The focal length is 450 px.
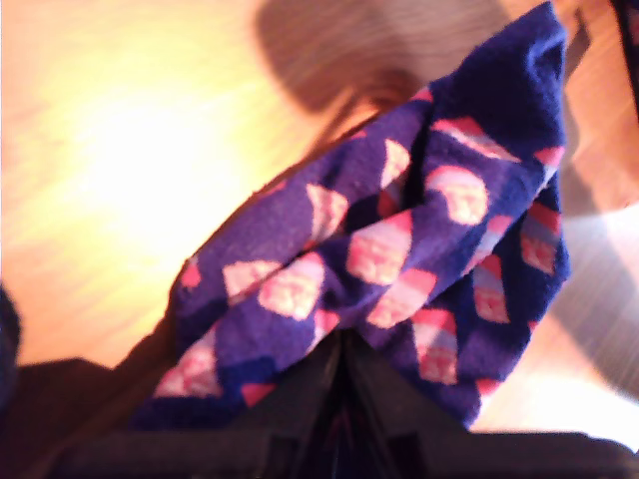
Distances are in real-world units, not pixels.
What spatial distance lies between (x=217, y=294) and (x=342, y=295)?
0.094 ft

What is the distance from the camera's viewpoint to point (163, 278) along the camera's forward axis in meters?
0.11

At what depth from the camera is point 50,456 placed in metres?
0.10

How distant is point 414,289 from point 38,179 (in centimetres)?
8.9

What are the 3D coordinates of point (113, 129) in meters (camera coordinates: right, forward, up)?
(-0.047, 0.098, 0.026)

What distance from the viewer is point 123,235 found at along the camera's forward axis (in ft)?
0.33

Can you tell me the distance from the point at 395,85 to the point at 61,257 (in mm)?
103

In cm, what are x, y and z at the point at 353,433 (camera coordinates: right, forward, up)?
(0.6, 10.9, -4.5)

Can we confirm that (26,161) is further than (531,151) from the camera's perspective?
No

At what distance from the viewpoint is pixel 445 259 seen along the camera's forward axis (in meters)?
0.12

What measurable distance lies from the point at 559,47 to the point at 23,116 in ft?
0.45

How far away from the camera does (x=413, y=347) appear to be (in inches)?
5.11

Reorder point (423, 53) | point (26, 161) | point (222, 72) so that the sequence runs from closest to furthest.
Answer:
point (26, 161), point (222, 72), point (423, 53)

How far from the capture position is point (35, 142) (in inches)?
3.55

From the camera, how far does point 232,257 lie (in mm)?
103

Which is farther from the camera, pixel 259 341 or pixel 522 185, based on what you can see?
pixel 522 185

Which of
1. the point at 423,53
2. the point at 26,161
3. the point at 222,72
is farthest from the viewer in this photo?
the point at 423,53

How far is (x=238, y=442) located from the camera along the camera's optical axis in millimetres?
57

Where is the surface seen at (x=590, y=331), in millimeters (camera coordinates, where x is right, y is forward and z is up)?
(124, 216, -40)

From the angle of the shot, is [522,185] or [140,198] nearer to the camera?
[140,198]

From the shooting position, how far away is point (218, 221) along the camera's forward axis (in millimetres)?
112

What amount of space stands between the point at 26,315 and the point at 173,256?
0.03 meters

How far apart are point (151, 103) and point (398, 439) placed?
3.38 inches
